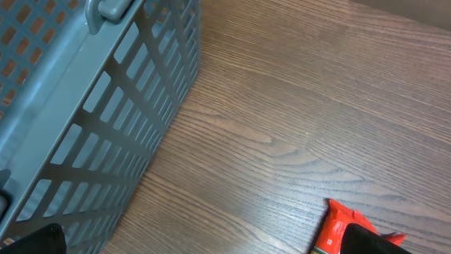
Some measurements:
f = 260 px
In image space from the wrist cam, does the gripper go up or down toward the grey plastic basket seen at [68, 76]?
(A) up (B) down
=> A
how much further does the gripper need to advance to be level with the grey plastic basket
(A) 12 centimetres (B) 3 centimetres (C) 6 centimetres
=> C
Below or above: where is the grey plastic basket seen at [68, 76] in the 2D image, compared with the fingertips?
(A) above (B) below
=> A
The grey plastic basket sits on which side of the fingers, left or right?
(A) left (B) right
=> A
